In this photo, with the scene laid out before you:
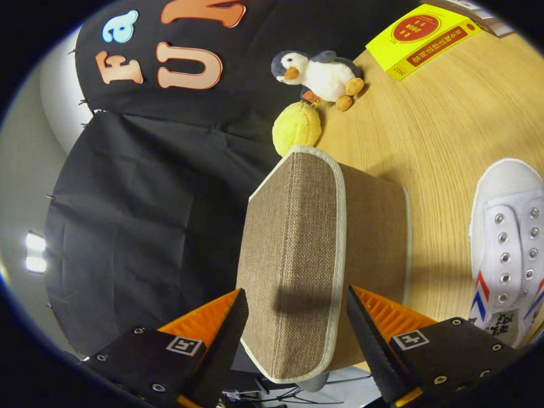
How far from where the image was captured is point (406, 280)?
19.6cm

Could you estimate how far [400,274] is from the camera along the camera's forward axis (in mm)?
194

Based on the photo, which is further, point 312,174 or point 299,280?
point 312,174

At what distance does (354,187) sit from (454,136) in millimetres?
158

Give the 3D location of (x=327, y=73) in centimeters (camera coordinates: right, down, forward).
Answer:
(10.9, -32.0, 35.6)

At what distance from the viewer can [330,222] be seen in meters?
0.17

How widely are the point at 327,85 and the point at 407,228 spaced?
1.217ft

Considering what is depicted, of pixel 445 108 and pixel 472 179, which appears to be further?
pixel 445 108

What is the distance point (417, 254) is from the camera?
0.666 feet

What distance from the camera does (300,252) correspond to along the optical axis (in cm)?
15.5

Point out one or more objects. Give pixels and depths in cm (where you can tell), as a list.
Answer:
- penguin plush (318,75): 36.9 cm
- storage box (377,235): 19.1 cm
- yellow book (421,38)
- yellow plush ball (295,127): 49.2 cm
- wooden table (454,132): 17.2 cm

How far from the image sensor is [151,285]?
32.33 inches

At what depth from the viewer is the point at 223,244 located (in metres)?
1.01

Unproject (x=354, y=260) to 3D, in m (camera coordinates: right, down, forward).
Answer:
(0.073, 0.058, 0.172)

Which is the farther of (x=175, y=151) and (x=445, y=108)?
(x=175, y=151)

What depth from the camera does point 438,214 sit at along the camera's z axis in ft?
0.61

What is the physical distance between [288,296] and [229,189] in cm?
98.7

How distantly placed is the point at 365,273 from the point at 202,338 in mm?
153
